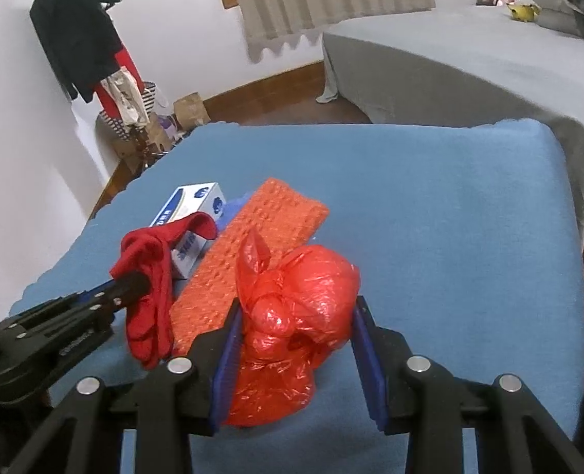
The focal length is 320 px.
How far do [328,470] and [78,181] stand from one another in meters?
1.605

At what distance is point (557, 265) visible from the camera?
0.543ft

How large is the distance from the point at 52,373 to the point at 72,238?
4.383ft

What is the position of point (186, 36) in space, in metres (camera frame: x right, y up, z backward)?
(-0.777, 1.438, -1.857)

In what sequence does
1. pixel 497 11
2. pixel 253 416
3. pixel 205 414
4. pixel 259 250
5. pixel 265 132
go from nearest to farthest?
pixel 205 414 → pixel 253 416 → pixel 259 250 → pixel 265 132 → pixel 497 11

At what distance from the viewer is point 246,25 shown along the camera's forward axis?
73.30 inches

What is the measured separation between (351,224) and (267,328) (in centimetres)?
17.2

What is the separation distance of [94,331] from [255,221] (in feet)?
0.402

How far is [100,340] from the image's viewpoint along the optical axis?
0.433 feet

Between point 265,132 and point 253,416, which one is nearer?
point 253,416

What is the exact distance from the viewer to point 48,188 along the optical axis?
1.025m

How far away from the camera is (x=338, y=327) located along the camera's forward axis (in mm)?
105

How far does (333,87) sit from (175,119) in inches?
47.72

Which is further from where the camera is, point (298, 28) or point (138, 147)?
point (298, 28)

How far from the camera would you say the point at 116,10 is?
1.562 m

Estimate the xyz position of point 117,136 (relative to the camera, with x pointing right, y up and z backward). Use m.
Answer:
(-1.083, 0.606, -1.667)

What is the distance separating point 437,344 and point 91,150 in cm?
182.8

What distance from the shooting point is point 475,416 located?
62 mm

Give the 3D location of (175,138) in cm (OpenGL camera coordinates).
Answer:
(-85.1, 70.9, -211.0)

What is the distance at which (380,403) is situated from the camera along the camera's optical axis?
0.070 meters

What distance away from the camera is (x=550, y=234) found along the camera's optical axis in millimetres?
185

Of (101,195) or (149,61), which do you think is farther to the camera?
(149,61)

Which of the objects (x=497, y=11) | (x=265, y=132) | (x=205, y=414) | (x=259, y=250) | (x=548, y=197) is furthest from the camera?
(x=497, y=11)
